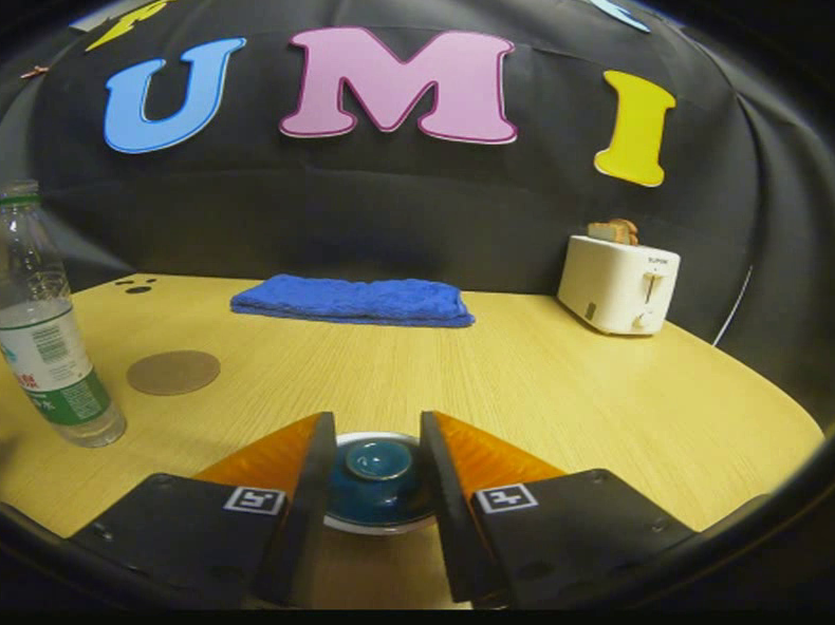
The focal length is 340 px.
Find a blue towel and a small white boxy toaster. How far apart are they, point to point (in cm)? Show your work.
Blue towel: pixel (399, 301), depth ≈ 52.7 cm
Small white boxy toaster: pixel (619, 275), depth ≈ 40.4 cm
Gap in the image plane ≈ 32.7 cm
Depth gap = 52.7 - 40.4 = 12.3 cm
Total distance = √(gap in the image plane² + depth gap²) = √(32.7² + 12.3²) = 34.9 cm
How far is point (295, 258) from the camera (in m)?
0.647
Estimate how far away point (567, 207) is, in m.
0.540
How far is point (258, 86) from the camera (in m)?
0.488
